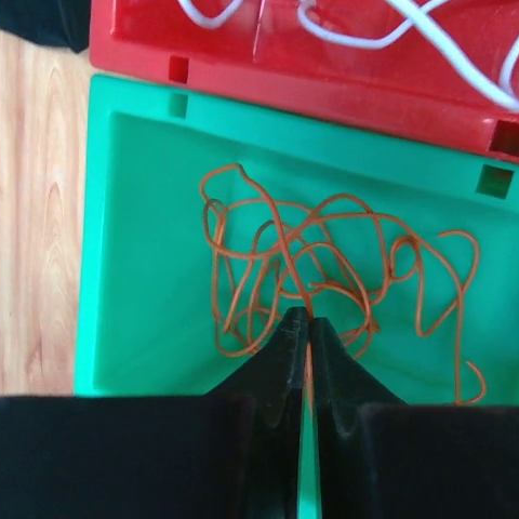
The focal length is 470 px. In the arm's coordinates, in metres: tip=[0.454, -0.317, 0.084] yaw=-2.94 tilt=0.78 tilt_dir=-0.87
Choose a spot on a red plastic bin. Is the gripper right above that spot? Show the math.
Red plastic bin: at (390, 91)
Going straight down, the gripper lands at: (369, 282)
Error right in the image ≈ 0.028 m
Error up in the image ≈ 0.067 m
Image right, in the arm's axes = (cos(yaw), sin(yaw)) = (cos(-2.94), sin(-2.94)) = (-0.980, -0.200)
Image up, in the arm's axes = (-sin(yaw), cos(yaw)) = (0.200, -0.980)
Move = error right * image right + error up * image up = 0.028 * (-0.980, -0.200) + 0.067 * (0.200, -0.980) = (-0.014, -0.071) m
Target = tip + move = (0.454, -0.317) + (-0.014, -0.071) = (0.440, -0.388) m
Distance to move = sqrt((-0.014)^2 + (-0.071)^2) = 0.072 m
Lined up (within 0.02 m)? 0.072 >= 0.02, so no
